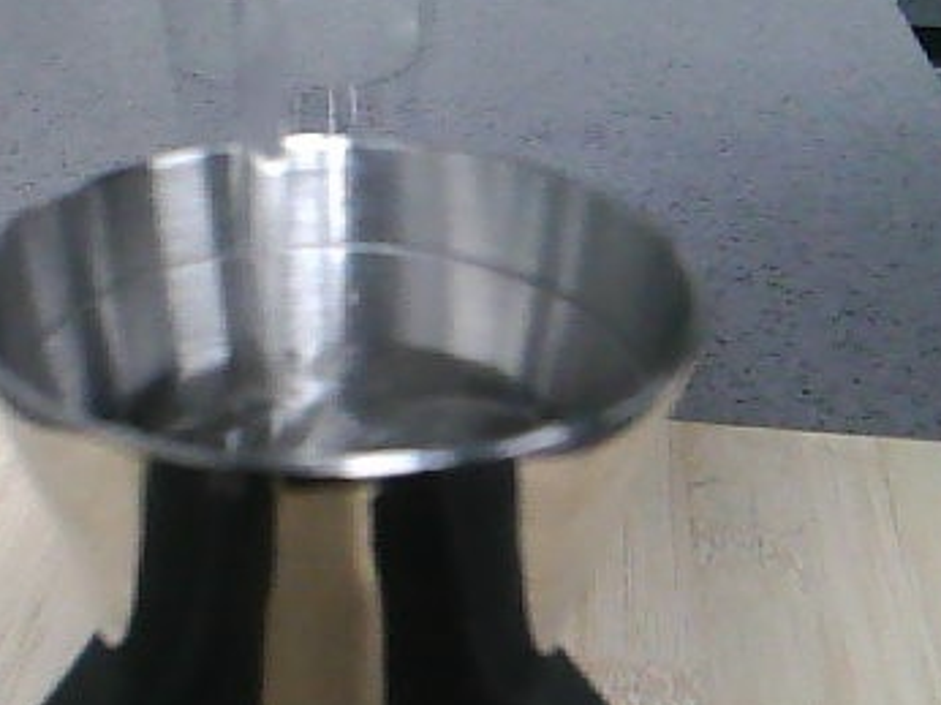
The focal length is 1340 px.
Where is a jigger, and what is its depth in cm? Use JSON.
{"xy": [333, 387], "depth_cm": 10.9}
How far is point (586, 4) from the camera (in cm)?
61.4
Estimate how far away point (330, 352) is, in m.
0.109
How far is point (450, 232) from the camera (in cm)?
10.4
